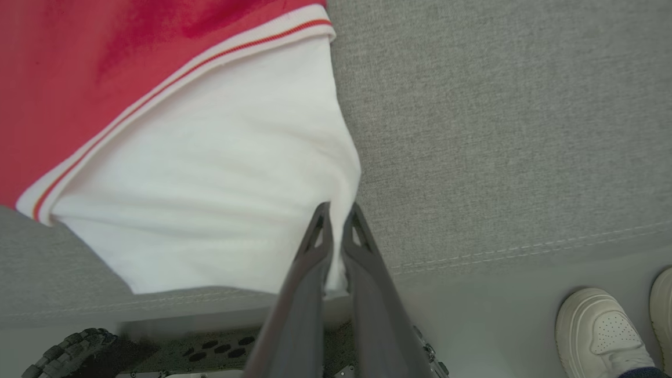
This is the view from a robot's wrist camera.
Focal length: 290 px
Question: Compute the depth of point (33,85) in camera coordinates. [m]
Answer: around 0.127 m

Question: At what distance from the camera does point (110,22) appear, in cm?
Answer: around 12.1 cm

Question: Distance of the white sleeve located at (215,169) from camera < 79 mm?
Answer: no

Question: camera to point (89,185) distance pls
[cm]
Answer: around 11.3 cm

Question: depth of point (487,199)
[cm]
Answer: around 14.4 cm

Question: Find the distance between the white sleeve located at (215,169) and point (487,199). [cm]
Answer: around 13.0 cm

